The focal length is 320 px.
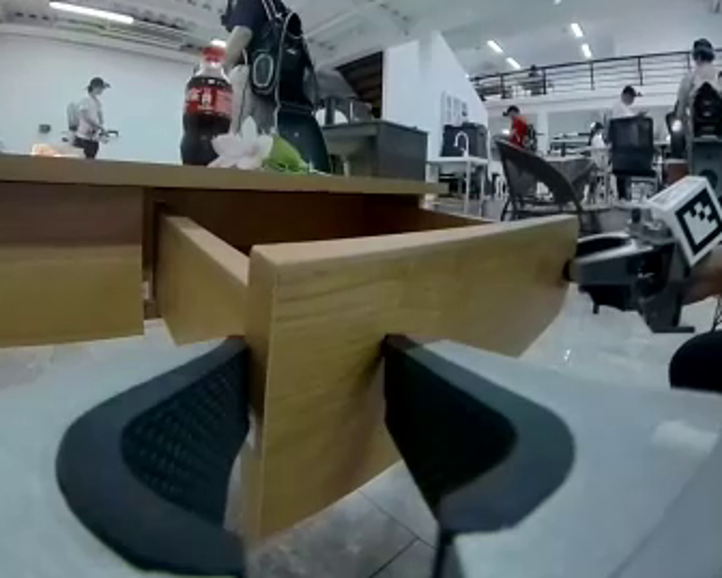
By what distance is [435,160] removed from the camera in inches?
149.99

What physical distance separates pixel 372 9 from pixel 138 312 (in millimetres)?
4717

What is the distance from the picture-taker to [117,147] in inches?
153.77

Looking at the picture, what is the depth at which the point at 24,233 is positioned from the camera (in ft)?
0.495

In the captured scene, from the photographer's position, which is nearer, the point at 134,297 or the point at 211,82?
the point at 134,297

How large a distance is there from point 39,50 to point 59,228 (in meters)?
5.975

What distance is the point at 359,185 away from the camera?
311 mm

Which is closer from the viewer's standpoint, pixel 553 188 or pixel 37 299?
pixel 37 299

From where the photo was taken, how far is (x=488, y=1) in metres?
2.807

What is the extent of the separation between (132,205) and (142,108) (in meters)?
5.678

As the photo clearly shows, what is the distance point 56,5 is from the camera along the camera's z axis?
75.96 inches

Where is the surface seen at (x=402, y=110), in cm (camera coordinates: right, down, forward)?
(71.0, -267.9, 445.1)

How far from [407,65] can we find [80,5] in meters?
4.912

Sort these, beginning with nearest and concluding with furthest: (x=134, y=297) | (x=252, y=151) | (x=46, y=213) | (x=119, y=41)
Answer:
(x=46, y=213)
(x=134, y=297)
(x=252, y=151)
(x=119, y=41)

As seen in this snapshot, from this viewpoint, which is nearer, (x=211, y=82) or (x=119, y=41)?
(x=211, y=82)

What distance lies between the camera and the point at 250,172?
0.745ft

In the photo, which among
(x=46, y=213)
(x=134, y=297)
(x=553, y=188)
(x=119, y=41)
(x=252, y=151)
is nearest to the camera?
(x=46, y=213)

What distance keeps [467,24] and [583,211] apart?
13.639ft

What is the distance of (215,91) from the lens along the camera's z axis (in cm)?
31.1

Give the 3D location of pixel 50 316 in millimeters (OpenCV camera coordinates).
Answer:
(-222, 39, 186)

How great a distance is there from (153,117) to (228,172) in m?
5.678

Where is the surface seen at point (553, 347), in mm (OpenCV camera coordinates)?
(577, 201, 969)

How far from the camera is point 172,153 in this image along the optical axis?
4.476 meters
